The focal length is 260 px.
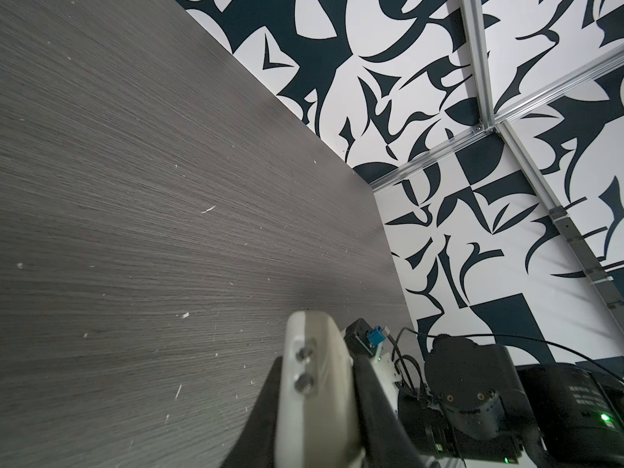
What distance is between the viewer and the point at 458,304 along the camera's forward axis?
0.77 meters

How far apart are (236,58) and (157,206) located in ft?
1.21

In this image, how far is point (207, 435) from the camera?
0.762ft

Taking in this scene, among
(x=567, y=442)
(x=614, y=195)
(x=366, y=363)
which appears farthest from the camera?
(x=614, y=195)

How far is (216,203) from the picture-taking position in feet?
1.08

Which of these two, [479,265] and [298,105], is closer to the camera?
[298,105]

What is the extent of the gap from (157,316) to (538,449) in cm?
33.1

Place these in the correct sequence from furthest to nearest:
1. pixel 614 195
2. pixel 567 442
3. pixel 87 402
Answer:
1. pixel 614 195
2. pixel 567 442
3. pixel 87 402

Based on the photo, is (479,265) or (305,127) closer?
(305,127)

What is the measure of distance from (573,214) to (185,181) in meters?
0.90

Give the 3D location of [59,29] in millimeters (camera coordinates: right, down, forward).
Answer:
(-237, -179, 246)

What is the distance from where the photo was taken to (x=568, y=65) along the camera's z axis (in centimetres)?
67.9

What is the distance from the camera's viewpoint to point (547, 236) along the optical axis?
681 mm

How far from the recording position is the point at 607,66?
66.6cm

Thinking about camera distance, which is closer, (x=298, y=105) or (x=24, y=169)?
(x=24, y=169)

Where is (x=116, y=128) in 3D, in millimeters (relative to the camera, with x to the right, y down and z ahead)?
(-191, -96, 257)

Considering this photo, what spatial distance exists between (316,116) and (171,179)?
0.50m

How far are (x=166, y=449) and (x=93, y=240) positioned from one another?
0.524 ft

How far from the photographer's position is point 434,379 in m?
0.22

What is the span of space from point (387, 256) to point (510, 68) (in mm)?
575

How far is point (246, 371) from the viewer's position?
0.28 meters

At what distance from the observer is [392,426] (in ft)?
0.21

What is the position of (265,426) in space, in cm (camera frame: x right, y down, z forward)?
(-1.1, 4.4, 6.6)
